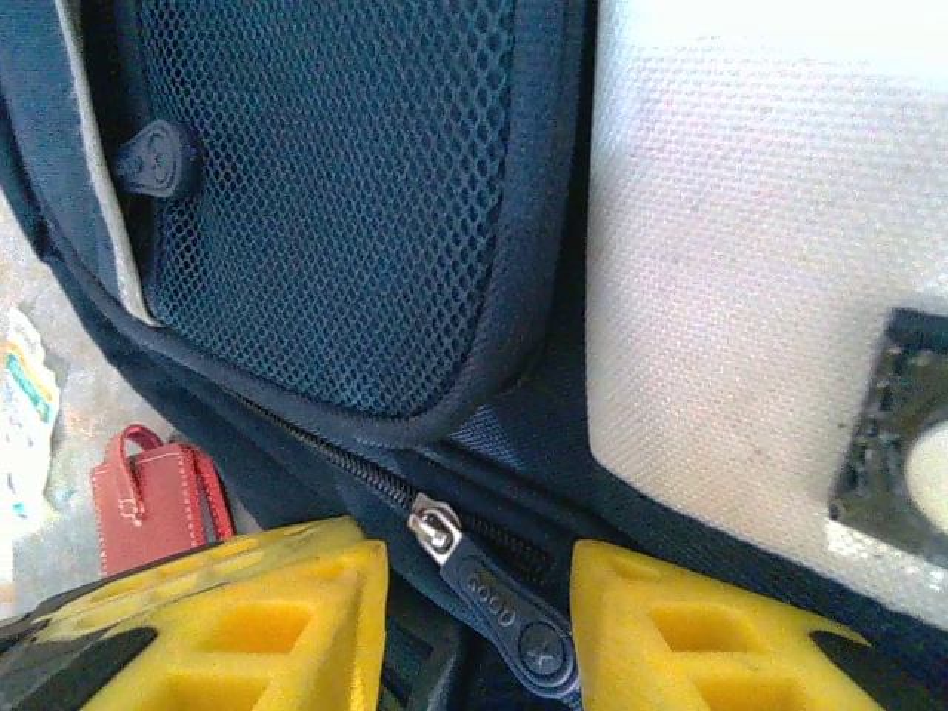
Measured against the claw, the red pouch at (148, 489) lies left.
For the fingertips to be even with the red pouch at (148, 489), the arm must advance 0.108 m.
